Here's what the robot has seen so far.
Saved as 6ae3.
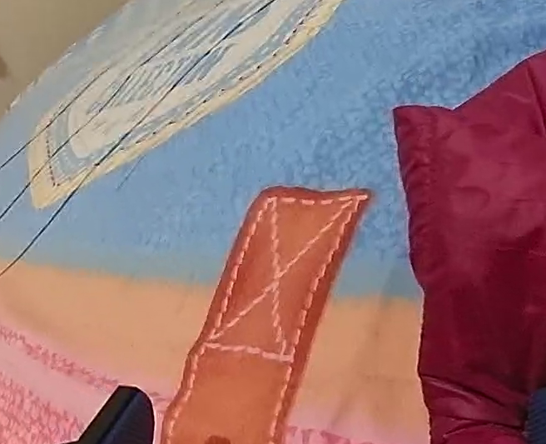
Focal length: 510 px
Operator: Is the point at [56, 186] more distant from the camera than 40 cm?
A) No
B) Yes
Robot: A
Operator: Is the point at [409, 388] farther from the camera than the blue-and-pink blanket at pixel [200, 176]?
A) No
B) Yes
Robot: A
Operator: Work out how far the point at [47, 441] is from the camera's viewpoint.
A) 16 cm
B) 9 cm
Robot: A
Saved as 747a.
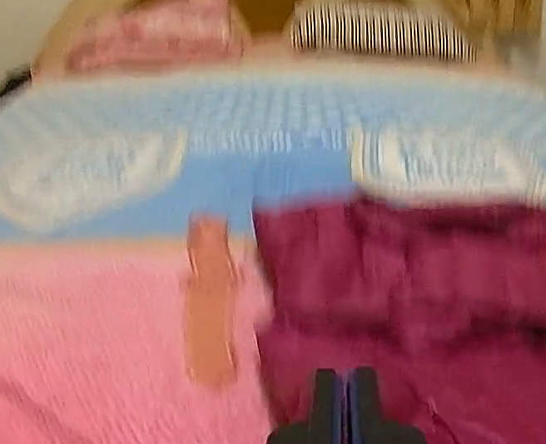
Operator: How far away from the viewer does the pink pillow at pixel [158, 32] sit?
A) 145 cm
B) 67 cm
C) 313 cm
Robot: A
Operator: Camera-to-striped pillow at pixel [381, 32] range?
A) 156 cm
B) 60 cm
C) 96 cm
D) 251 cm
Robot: A
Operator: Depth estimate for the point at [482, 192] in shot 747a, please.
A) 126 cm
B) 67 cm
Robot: B
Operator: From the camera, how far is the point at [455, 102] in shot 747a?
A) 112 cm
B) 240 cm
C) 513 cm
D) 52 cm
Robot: A
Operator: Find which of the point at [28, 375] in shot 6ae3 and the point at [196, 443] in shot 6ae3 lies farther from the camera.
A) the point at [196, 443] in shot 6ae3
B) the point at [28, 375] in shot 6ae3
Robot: B
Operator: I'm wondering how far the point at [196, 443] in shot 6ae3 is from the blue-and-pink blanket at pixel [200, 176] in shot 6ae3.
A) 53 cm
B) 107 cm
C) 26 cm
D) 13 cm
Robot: D
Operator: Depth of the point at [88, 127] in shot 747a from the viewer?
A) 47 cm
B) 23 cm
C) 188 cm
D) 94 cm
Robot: D
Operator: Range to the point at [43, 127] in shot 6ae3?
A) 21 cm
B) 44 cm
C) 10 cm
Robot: B
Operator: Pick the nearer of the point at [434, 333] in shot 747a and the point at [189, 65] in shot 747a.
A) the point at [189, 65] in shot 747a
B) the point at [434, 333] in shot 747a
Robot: B
